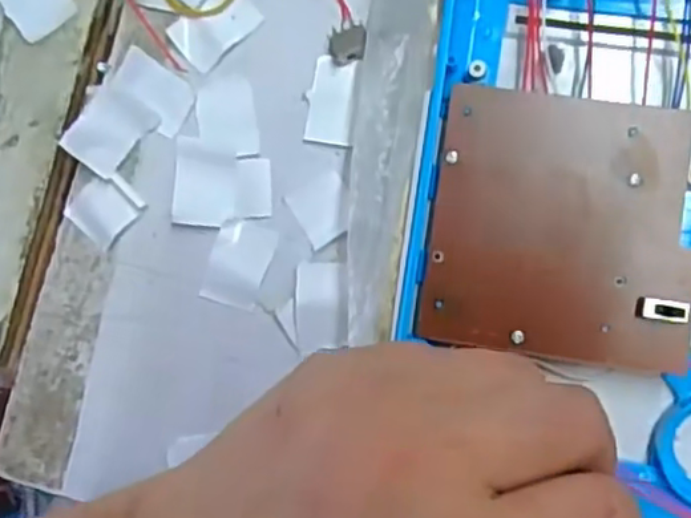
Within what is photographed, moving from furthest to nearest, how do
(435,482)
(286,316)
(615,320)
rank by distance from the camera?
(286,316)
(615,320)
(435,482)

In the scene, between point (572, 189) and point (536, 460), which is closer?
point (536, 460)

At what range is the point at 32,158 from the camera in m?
0.277

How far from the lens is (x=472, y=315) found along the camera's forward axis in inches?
9.10

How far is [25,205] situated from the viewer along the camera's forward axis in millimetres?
276

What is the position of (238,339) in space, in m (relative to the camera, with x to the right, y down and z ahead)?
(-0.036, 0.027, 0.280)

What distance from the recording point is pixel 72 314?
28.8cm

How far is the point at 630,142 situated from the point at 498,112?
0.123 feet

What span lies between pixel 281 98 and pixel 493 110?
3.16 inches

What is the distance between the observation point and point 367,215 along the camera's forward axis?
24.7 centimetres

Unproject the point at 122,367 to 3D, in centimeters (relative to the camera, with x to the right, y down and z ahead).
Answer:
(-7.7, 3.7, 28.7)

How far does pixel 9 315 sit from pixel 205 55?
0.109m

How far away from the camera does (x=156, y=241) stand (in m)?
0.284

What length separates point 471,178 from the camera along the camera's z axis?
0.763 ft

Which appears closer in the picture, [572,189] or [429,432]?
[429,432]

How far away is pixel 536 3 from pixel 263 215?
0.368 feet

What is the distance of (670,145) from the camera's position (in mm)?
222

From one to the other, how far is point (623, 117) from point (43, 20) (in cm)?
18.9

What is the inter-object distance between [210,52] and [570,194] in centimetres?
13.1

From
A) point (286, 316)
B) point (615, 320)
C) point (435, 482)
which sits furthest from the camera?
point (286, 316)

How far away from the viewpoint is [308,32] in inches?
10.88

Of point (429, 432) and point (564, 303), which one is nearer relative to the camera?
point (429, 432)

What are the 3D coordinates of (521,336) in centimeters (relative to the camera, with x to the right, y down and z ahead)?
(5.0, 2.2, 22.9)
